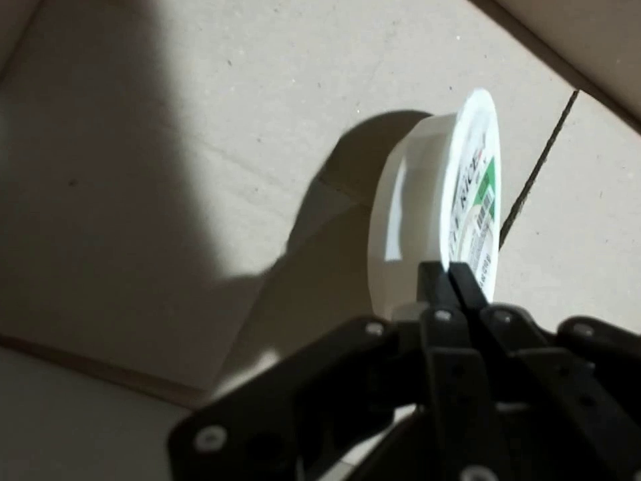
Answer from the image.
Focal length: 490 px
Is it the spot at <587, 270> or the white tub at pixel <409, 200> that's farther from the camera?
I think the spot at <587, 270>.
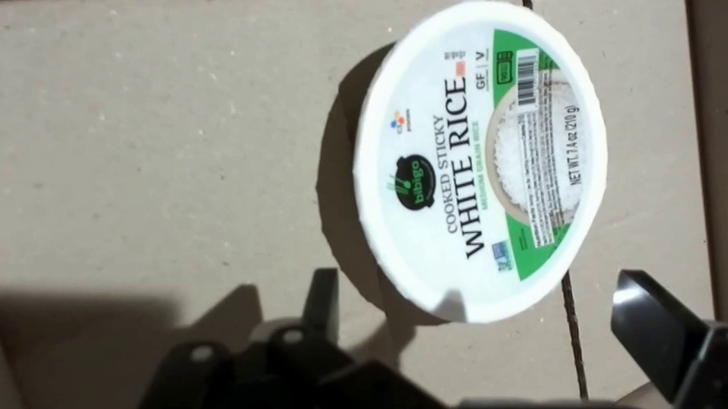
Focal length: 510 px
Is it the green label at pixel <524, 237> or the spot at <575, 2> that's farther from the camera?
I think the spot at <575, 2>.
